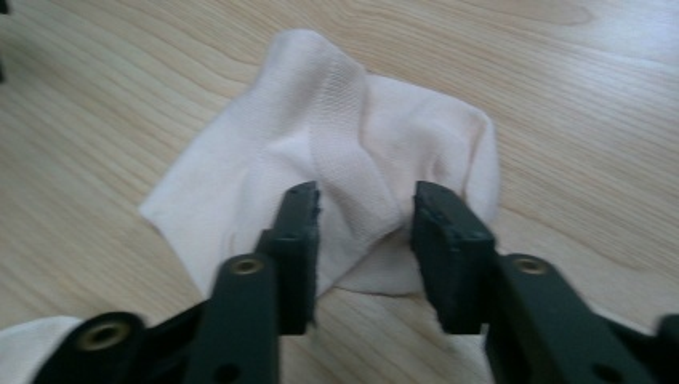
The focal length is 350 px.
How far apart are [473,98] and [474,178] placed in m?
0.047

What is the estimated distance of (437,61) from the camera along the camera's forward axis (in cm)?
14.1

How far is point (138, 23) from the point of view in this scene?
16.6 cm

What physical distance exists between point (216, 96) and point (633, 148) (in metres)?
0.157

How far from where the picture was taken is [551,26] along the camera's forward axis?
0.143 meters

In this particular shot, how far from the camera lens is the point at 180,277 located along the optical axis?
0.115 metres

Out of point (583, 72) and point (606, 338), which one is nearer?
point (606, 338)

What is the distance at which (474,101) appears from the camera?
0.435 ft

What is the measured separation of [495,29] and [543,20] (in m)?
0.021

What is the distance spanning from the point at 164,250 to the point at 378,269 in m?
0.077

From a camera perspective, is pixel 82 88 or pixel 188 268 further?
pixel 82 88

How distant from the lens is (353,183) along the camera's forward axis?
0.318ft

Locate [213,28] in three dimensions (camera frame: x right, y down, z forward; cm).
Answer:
(-5.8, -7.7, 16.1)

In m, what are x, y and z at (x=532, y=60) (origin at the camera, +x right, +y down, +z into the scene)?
(0.077, -0.053, 0.137)

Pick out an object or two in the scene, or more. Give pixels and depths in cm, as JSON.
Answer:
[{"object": "crumpled sock", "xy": [337, 135], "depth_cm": 10.4}, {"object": "flat sock", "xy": [23, 346], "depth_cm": 11.2}]

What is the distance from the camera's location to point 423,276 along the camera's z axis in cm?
8.9

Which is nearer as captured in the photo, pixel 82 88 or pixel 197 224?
pixel 197 224

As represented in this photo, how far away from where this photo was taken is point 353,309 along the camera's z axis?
4.27 inches
